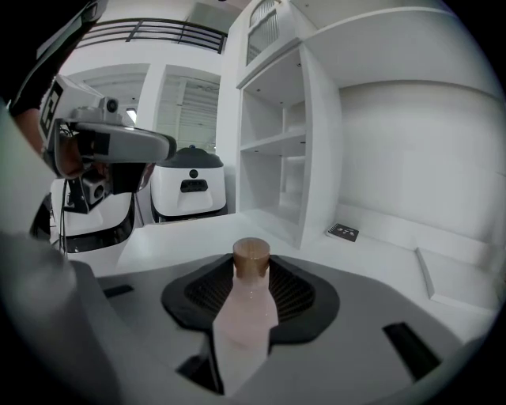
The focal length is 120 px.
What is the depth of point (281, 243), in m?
0.283
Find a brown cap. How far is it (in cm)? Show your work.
Position in the image: (251, 252)
Endpoints: (251, 238), (251, 278)
Apparent size = 278 - 238 = 40 px
Actual size ≈ 3.4 cm
Depth = focal length · actual size / apparent size = 120 · 3.4 / 40 = 10.2 cm
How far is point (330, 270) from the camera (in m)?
0.165
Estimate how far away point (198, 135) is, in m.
4.065
